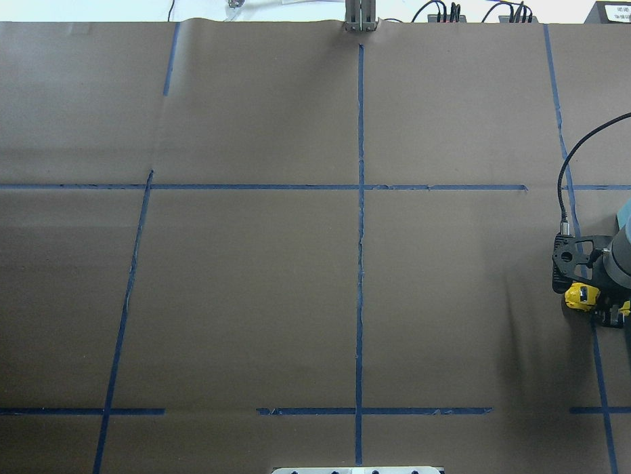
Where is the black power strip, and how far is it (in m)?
(525, 15), 1.128 m
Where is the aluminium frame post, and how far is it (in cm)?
(359, 15), 99.0 cm
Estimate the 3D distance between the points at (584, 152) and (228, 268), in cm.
71.4
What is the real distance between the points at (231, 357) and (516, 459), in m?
0.485
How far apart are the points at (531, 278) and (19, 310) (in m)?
0.887
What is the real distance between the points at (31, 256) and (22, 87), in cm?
38.7
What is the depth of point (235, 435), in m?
0.740
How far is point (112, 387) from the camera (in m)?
0.765
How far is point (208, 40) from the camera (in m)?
1.019
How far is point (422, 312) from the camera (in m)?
0.816
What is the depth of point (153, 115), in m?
0.947
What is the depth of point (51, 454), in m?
0.731
